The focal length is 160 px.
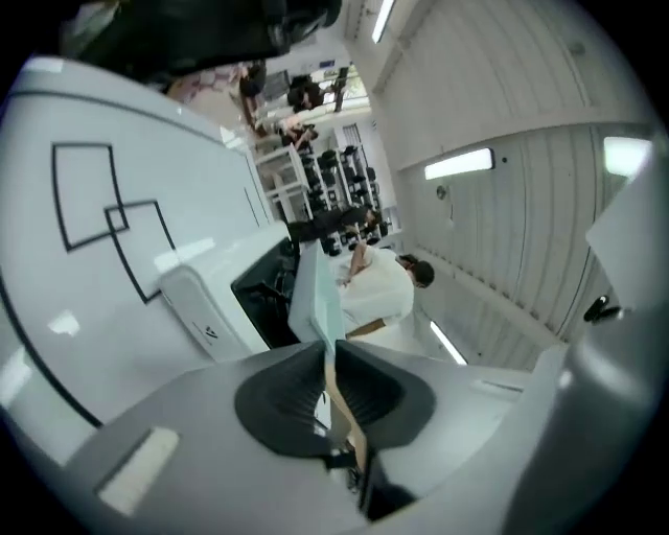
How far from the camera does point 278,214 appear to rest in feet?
9.226

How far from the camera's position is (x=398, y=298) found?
997mm

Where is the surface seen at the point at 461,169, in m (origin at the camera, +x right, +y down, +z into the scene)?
(1.376, -1.009, 1.238)

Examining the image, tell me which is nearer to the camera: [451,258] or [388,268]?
[388,268]

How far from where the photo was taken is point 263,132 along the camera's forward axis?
2.355 meters

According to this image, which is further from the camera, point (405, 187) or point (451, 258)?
point (405, 187)

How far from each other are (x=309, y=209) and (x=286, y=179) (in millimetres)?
1023

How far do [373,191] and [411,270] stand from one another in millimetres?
2341

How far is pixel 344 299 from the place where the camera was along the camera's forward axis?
3.486 ft

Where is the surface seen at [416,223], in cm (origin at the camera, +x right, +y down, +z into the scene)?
(197.0, -96.9, 334.2)

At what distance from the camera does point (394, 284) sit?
1017 millimetres

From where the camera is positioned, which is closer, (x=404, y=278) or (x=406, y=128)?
(x=404, y=278)

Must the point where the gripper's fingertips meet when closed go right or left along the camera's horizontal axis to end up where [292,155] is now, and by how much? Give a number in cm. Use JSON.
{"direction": "left", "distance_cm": 52.5}

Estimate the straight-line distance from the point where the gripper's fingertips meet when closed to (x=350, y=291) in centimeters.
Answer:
98.7

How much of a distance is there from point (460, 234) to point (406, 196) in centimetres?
165.4

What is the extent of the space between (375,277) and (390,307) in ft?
0.753

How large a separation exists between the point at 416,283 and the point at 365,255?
452mm

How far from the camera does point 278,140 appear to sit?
2.081 meters

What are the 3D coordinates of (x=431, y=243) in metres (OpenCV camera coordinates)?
(2.095, -0.437, 2.987)

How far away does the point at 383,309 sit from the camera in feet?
3.306

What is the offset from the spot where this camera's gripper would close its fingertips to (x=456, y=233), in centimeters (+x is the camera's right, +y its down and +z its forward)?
(198.9, -55.4, 201.1)

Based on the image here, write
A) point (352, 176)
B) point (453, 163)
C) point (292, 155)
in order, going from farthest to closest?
point (352, 176) > point (292, 155) > point (453, 163)

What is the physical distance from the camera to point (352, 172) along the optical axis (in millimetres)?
2682

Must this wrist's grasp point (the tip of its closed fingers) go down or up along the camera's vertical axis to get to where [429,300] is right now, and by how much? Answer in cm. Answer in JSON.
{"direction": "down", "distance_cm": 88.1}

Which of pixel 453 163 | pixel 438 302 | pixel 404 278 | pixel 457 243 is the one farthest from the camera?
pixel 438 302

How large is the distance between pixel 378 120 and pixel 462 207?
8.582 feet

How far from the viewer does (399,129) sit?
2473 millimetres
